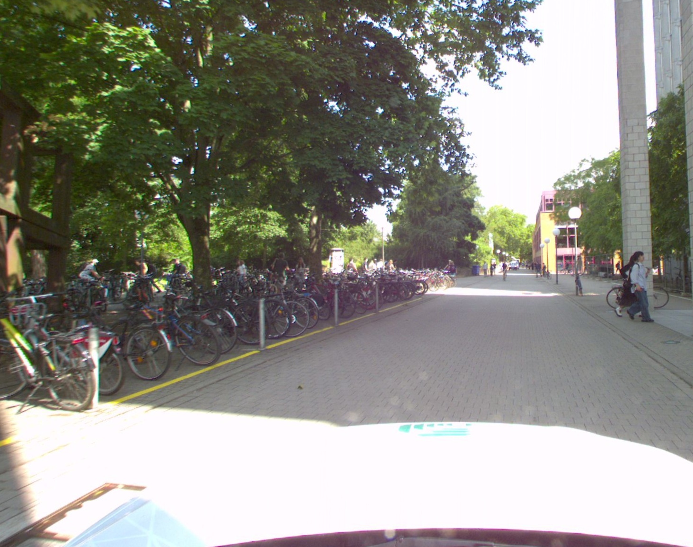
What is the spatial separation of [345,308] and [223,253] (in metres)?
28.6

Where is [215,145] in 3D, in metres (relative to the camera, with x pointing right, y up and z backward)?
(-2.93, 2.99, -11.35)

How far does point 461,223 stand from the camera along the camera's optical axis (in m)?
44.2

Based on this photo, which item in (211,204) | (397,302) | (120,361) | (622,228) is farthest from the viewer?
(397,302)

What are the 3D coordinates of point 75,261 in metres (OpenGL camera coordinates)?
(-16.23, 0.84, -32.00)

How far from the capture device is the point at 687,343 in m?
6.82

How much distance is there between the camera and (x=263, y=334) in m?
8.91

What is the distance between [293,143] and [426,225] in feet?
114

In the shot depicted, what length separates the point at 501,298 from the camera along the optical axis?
18.6 meters

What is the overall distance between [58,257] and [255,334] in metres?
5.11

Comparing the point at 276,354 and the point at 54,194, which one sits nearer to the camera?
the point at 276,354

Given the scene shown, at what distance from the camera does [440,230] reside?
44.6 m

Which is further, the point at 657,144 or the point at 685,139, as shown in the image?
the point at 657,144

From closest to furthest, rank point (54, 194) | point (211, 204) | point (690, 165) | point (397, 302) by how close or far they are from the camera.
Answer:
1. point (690, 165)
2. point (211, 204)
3. point (54, 194)
4. point (397, 302)

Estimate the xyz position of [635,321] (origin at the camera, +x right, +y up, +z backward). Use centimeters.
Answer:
(676, -113, -974)

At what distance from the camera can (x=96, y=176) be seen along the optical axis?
43.5ft

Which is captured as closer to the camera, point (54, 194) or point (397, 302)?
point (54, 194)

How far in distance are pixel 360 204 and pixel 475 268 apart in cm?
4851

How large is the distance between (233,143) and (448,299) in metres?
11.1

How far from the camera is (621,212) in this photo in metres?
12.2

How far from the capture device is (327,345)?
8.32 m

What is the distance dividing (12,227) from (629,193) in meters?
14.2

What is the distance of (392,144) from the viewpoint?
928 cm
